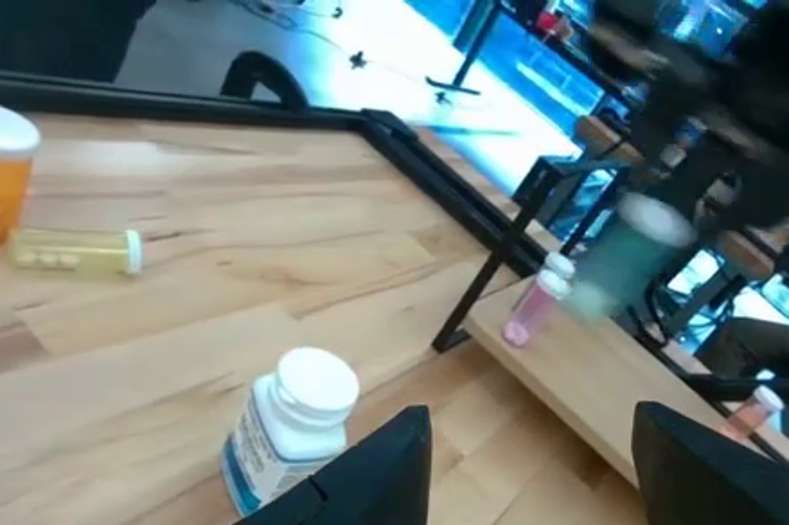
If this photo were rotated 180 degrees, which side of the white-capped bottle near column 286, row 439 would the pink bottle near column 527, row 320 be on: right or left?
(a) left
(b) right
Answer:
a
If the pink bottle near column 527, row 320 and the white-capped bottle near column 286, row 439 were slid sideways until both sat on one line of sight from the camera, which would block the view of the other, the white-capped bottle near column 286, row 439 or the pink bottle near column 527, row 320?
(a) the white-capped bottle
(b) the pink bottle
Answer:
a
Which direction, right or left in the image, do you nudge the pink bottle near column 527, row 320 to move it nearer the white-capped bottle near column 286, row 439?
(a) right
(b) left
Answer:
b
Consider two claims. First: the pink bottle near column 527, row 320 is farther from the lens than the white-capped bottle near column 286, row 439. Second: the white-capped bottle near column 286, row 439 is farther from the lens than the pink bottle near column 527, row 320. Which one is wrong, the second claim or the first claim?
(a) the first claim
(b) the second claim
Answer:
b
